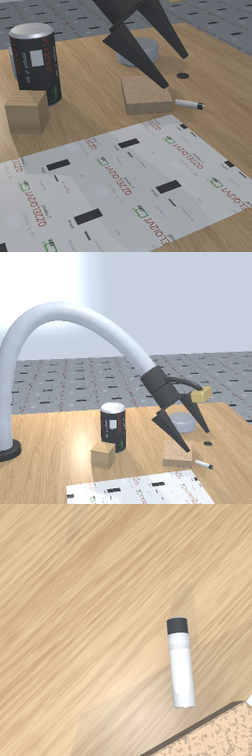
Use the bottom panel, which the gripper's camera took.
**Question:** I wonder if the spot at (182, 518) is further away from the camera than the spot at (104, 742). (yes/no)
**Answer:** Yes.

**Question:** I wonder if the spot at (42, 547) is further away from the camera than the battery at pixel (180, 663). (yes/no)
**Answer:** Yes.

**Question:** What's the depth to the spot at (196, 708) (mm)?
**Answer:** Estimated at 156 mm.

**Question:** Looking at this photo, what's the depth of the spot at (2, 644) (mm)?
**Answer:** The spot at (2, 644) sits about 169 mm away.

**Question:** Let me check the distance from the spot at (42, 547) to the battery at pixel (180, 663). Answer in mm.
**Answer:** ~104 mm

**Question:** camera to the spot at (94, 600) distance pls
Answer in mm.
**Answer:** About 173 mm.

